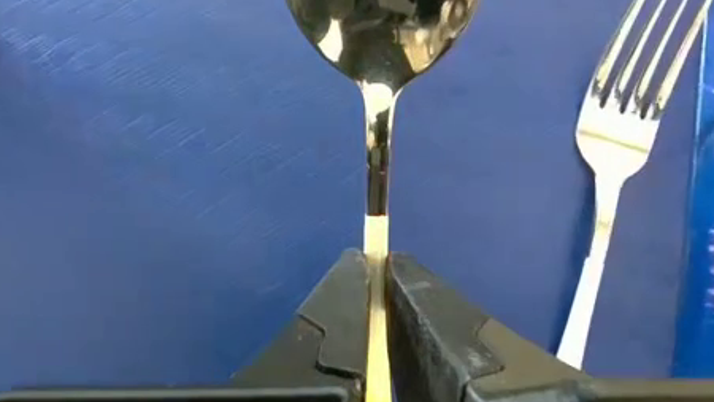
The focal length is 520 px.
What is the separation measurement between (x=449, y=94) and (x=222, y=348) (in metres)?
0.117

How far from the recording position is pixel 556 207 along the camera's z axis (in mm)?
176

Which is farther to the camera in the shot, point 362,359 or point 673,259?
point 673,259

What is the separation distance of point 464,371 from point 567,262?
0.412 feet

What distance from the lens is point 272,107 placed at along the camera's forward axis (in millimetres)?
181

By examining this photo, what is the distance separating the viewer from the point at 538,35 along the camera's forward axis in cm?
18.4

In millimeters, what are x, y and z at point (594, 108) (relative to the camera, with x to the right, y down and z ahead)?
(83, -32, 181)

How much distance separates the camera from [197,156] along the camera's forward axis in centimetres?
17.9

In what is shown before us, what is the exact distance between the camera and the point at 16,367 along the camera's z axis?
170mm

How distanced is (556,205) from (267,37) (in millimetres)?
118

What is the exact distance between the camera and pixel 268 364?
0.060 meters

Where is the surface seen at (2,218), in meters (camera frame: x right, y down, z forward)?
(-0.126, 0.006, 0.177)

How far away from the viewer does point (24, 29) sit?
0.187m

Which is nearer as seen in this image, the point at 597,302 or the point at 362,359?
the point at 362,359

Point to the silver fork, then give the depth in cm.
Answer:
(621, 131), 17.9 cm

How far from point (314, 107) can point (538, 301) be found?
10.1 cm

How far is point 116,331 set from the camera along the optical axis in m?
0.171
